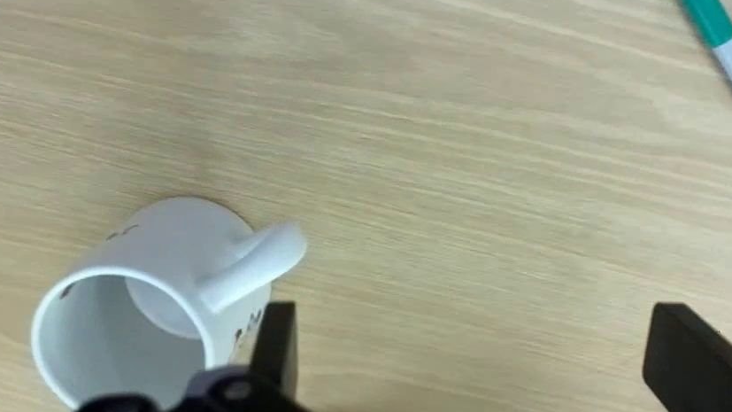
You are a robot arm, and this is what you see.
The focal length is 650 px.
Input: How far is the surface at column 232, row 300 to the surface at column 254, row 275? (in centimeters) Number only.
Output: 1.7
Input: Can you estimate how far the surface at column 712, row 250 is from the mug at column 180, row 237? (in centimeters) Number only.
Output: 29.4
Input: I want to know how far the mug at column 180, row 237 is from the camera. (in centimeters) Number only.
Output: 33.2
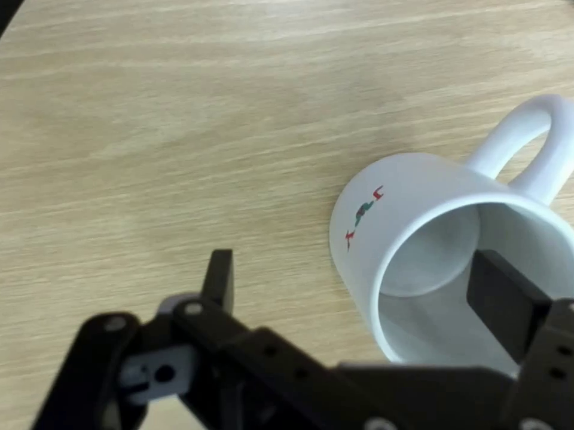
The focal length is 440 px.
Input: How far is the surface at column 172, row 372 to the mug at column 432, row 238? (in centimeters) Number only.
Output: 21.5
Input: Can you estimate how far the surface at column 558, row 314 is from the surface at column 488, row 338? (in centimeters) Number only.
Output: 12.5
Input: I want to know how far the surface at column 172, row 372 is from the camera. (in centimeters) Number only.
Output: 11.3
